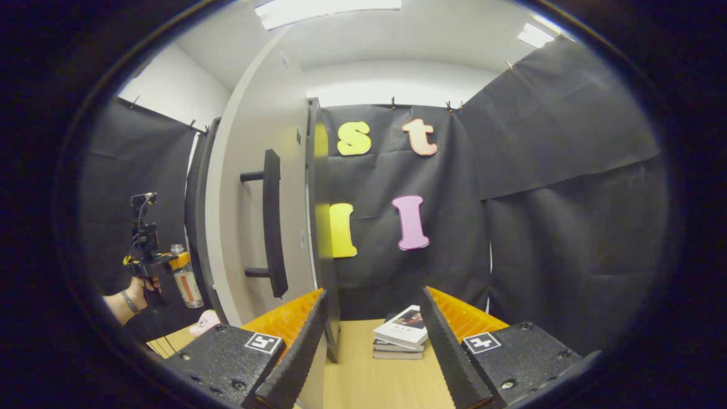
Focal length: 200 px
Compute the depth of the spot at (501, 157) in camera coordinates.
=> I'd say 70.6 centimeters.
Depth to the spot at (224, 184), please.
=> 13.0 centimeters or so.
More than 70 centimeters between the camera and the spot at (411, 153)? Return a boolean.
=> true
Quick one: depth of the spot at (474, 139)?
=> Approximately 87.0 centimeters.
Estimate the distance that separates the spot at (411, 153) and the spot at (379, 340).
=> Roughly 96.9 centimeters.
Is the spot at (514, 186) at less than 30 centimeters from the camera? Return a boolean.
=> false
